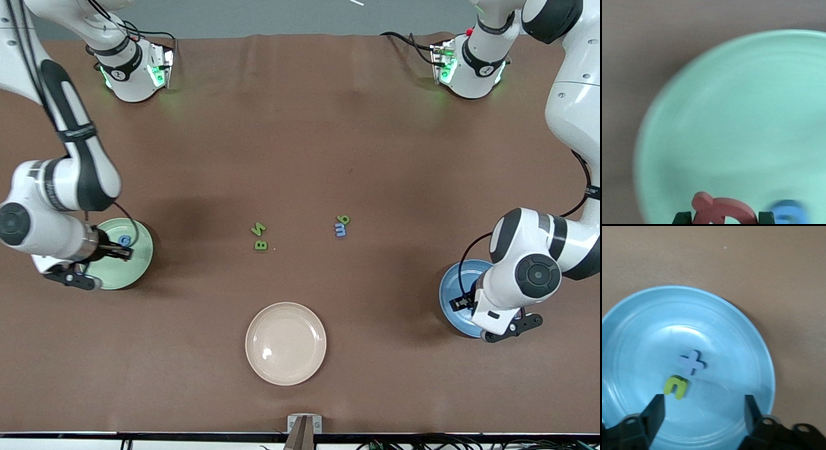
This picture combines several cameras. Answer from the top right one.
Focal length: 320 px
I want to know how far point (607,185) is from the camera.
251 millimeters
Point (626,50) from point (764,37), distance?
95 millimeters
Work out how far point (764,37) is from the camera's viewpoint.
185 millimeters
Tell me the distance from the viewpoint to point (697,136).
227 millimeters
